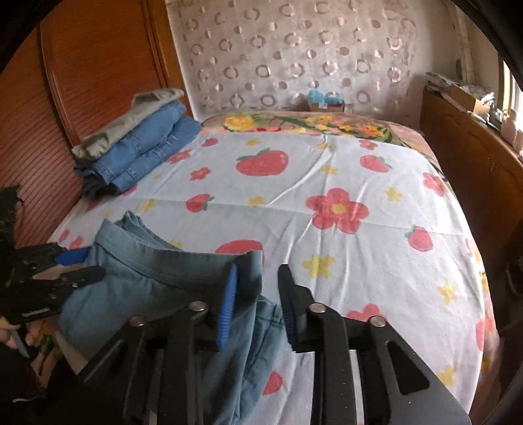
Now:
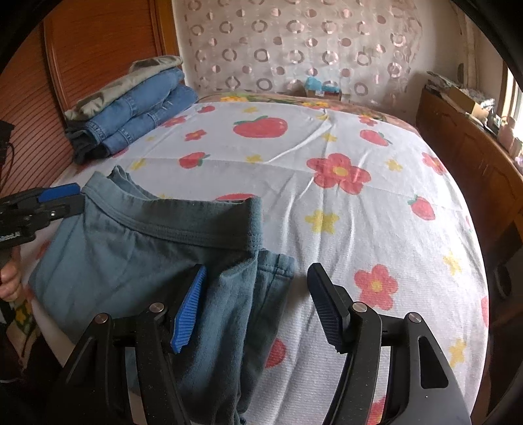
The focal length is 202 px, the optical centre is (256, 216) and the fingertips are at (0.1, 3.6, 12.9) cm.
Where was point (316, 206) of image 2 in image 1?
[314, 249]
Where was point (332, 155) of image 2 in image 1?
[331, 191]
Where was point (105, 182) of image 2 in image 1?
[116, 231]
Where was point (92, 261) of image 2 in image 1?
[113, 303]
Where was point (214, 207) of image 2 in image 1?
[219, 259]
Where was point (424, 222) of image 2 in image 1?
[421, 254]
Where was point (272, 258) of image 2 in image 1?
[269, 308]
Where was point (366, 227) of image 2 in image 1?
[361, 268]
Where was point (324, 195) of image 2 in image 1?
[321, 238]
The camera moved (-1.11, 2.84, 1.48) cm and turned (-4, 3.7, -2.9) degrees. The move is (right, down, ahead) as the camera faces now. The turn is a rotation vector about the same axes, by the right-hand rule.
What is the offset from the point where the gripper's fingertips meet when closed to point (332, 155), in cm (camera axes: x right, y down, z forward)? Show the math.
Same point in image 1: (331, 191)
Lens distortion: too large to triangulate
Estimated depth ≈ 21.2 cm
Right of the camera ≈ 8.7 cm
Down from the camera ≈ -7.0 cm
Offset = (right, down, depth) - fingertips = (8.7, -7.0, 21.2) - (0.1, 3.6, 12.9) = (8.6, -10.6, 8.3) cm
Would the fingertips close on that exact spot? no
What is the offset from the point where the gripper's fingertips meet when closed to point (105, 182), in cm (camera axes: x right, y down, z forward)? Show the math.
Same point in image 1: (116, 231)
Lens distortion: too large to triangulate
Estimated depth ≈ 14.9 cm
Right of the camera ≈ -14.2 cm
Down from the camera ≈ -3.2 cm
Offset = (right, down, depth) - fingertips = (-14.2, -3.2, 14.9) - (0.1, 3.6, 12.9) = (-14.3, -6.8, 2.0) cm
Would the fingertips close on that exact spot? no
